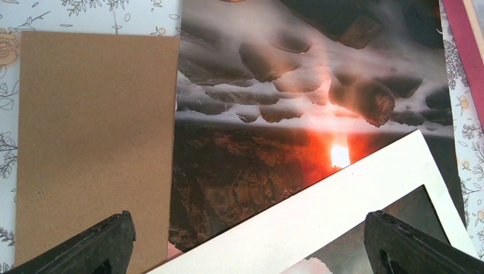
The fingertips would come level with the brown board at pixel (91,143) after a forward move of 3.5 in.
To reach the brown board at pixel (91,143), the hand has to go left.
